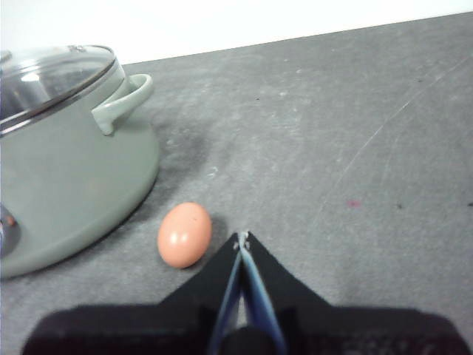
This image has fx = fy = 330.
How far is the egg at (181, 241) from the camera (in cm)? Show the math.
Physical span ~ 5.5 cm
Edges: (172, 265), (197, 203)
Apparent span = sqrt((197 - 172)**2 + (265 - 203)**2) = 67 px
Depth = focal length * physical span / apparent span = 330 * 5.5 / 67 = 27.1 cm
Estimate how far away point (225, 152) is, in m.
0.41
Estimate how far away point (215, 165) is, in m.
0.39
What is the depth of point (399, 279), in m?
0.23
